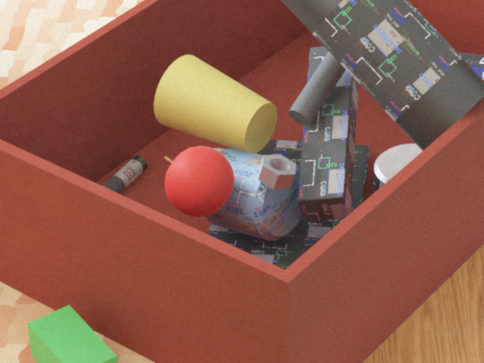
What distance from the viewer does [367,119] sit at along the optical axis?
1767mm

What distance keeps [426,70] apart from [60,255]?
381 millimetres

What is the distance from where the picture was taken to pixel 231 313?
134.5cm

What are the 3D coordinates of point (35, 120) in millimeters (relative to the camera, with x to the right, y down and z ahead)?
(-205, -61, 1567)

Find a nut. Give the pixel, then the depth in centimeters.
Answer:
[277,172], 148.3 centimeters

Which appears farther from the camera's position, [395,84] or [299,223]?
[299,223]

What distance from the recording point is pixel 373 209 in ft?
4.45

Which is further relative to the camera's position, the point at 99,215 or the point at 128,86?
the point at 128,86

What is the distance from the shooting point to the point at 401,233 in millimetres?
1418

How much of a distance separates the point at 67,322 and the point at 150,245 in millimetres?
130

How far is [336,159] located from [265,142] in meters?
0.08

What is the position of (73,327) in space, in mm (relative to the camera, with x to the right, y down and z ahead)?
(-153, 133, 1436)

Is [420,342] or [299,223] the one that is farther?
[299,223]

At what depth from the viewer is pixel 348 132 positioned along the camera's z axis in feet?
5.09

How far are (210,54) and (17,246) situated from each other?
1.260ft

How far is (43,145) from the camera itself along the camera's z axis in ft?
5.22

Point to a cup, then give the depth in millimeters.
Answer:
[213,106], 1543 millimeters

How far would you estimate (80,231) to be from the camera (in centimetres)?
142.6

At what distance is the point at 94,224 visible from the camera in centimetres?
140.8
